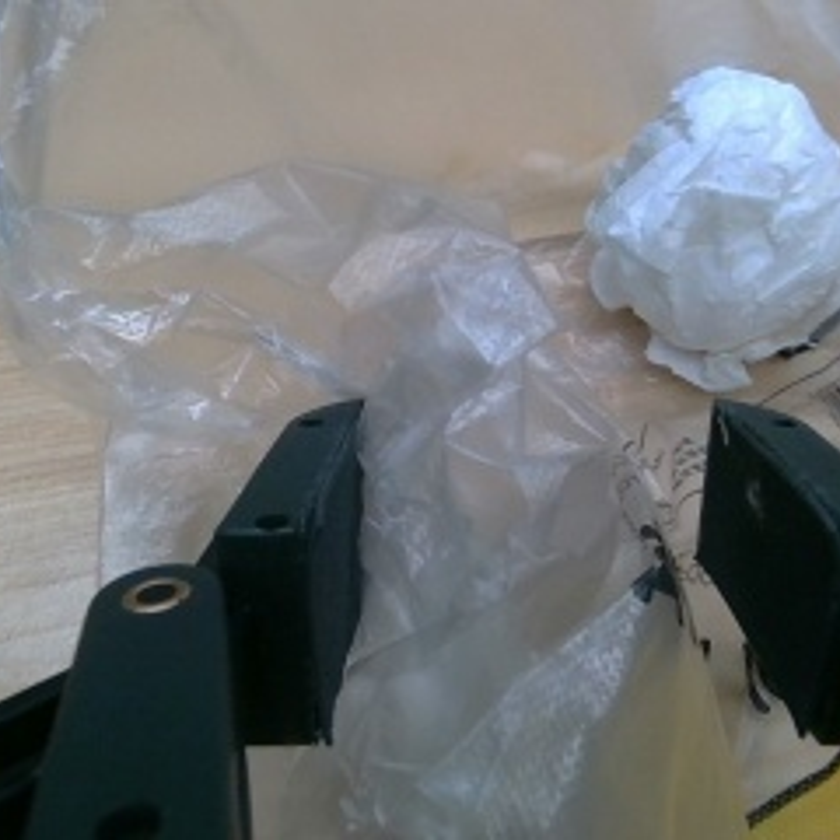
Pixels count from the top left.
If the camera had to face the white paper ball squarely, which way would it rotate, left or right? right
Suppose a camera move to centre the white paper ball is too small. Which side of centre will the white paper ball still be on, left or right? right
